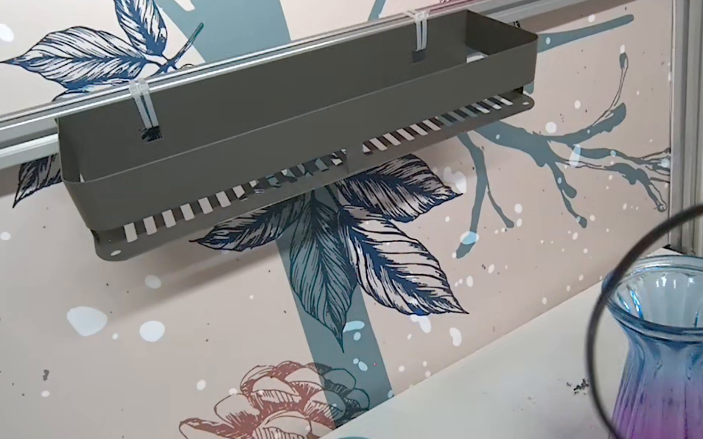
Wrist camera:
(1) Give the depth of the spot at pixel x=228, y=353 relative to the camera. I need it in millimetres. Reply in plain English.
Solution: Along the camera's viewing axis, the spot at pixel x=228, y=353 is 574 mm out.
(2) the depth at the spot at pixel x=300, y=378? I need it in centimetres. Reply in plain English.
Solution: The z-distance from the camera to the spot at pixel x=300, y=378 is 62 cm.
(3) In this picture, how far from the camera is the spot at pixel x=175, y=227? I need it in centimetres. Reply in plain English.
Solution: Seen from the camera, the spot at pixel x=175, y=227 lies at a depth of 37 cm.
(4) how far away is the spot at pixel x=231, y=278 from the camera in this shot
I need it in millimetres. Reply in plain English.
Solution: Seen from the camera, the spot at pixel x=231, y=278 lies at a depth of 560 mm.
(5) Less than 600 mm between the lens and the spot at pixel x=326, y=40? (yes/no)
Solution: yes
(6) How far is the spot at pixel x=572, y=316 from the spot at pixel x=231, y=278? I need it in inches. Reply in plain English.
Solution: distance from the spot at pixel x=572, y=316 to the spot at pixel x=231, y=278 is roughly 19 in
